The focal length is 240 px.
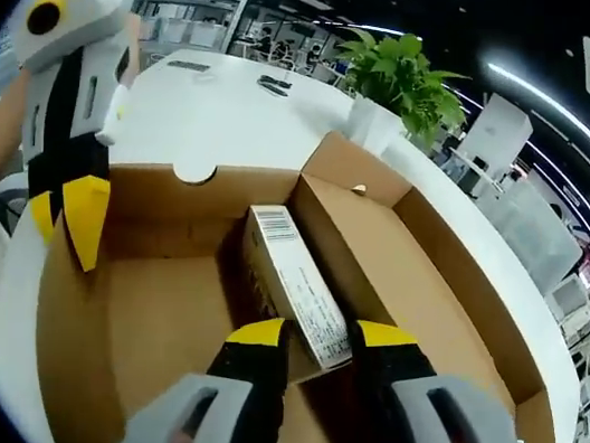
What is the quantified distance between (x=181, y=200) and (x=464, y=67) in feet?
17.515

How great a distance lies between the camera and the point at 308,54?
463.5cm

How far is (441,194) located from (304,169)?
63.7 centimetres

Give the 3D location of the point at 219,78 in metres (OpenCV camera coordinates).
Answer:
(-0.256, -0.462, 0.640)

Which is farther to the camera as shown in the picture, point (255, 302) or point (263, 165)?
point (263, 165)

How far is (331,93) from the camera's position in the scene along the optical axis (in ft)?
3.872

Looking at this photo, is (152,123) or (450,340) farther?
(152,123)

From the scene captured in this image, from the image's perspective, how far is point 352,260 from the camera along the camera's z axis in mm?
128

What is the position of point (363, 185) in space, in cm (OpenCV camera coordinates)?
(6.4, -3.4, 21.1)

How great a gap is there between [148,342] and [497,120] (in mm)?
5877

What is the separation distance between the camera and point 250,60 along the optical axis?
3.920 feet

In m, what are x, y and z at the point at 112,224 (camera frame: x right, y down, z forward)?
(-0.128, 0.003, 0.127)

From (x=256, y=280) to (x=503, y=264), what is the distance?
0.692 m

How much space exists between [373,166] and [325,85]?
1502 millimetres

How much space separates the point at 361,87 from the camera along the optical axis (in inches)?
19.73

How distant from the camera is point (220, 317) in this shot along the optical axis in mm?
161

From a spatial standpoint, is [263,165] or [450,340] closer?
[450,340]

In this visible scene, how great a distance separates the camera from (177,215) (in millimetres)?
148

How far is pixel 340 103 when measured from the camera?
1021 millimetres

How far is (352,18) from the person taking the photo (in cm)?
374.9

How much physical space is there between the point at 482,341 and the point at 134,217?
312 millimetres

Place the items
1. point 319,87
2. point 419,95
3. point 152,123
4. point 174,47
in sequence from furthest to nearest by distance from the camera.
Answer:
point 174,47, point 319,87, point 419,95, point 152,123

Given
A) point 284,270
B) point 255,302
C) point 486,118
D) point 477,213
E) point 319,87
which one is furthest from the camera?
point 486,118
